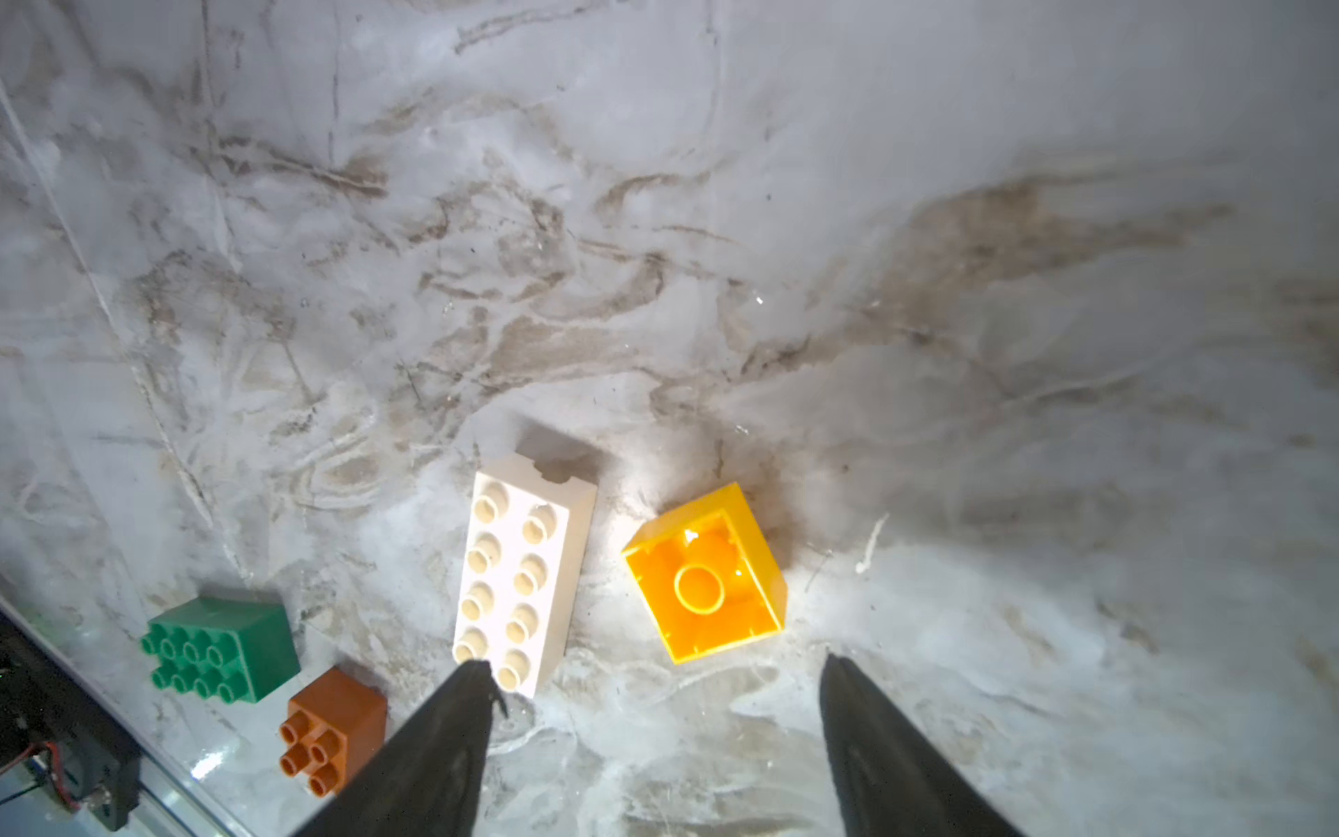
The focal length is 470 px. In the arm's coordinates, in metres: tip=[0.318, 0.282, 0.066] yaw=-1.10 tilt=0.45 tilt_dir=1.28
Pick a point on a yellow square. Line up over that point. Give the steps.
Yellow square: pixel (702, 573)
Where the gripper would land: (695, 615)
Error right in the image ~ 0.001 m
Error up in the image ~ 0.009 m
Image right, in the arm's axes = (cos(yaw), sin(yaw)) = (cos(-1.10), sin(-1.10)) = (0.454, -0.891)
Image up, in the arm's axes = (-sin(yaw), cos(yaw)) = (0.891, 0.454)
Move = error right * image right + error up * image up = 0.001 * (0.454, -0.891) + 0.009 * (0.891, 0.454) = (0.008, 0.003) m
New position = tip + move = (0.318, 0.282) + (0.008, 0.003) = (0.326, 0.285) m
Length of the move = sqrt(0.008**2 + 0.003**2) = 0.009 m
Already lined up (within 0.02 m)? 0.009 < 0.02, so yes
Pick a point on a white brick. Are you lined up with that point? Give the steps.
White brick: pixel (524, 573)
Where the gripper would land: (695, 615)
Error right in the image ~ -0.051 m
Error up in the image ~ 0.002 m
Image right, in the arm's axes = (cos(yaw), sin(yaw)) = (cos(-1.10), sin(-1.10)) = (0.454, -0.891)
Image up, in the arm's axes = (-sin(yaw), cos(yaw)) = (0.891, 0.454)
Move = error right * image right + error up * image up = -0.051 * (0.454, -0.891) + 0.002 * (0.891, 0.454) = (-0.021, 0.046) m
New position = tip + move = (0.318, 0.282) + (-0.021, 0.046) = (0.297, 0.328) m
Length of the move = sqrt((-0.021)**2 + 0.046**2) = 0.051 m
Lined up (within 0.02 m)? 0.051 >= 0.02, so no
